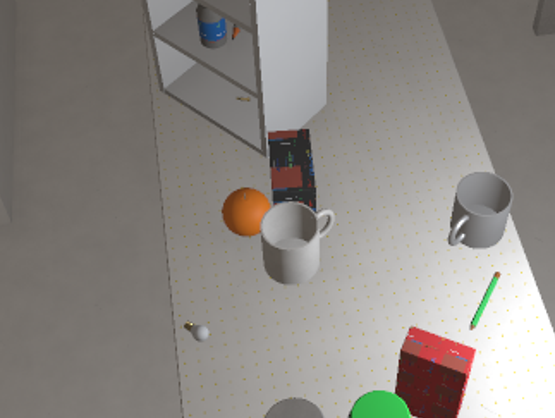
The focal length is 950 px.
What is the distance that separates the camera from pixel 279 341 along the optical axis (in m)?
1.369

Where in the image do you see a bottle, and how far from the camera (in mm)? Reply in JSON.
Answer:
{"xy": [210, 28], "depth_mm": 1484}

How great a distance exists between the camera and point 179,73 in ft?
5.470

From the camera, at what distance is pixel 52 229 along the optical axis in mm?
2347

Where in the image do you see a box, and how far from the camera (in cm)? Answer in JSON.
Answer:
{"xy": [433, 375], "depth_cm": 117.9}

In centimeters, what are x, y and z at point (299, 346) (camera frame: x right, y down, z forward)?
(3.2, 19.6, 136.3)

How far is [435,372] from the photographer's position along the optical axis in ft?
3.840

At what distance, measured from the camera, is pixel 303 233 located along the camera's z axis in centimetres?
145.1

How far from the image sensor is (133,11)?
2801 mm

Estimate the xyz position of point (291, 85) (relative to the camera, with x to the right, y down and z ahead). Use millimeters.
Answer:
(22, -195, 1503)

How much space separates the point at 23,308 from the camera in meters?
2.218

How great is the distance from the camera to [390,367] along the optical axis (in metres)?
1.337

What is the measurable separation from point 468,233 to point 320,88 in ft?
1.183

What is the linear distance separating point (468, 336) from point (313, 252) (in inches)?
9.99
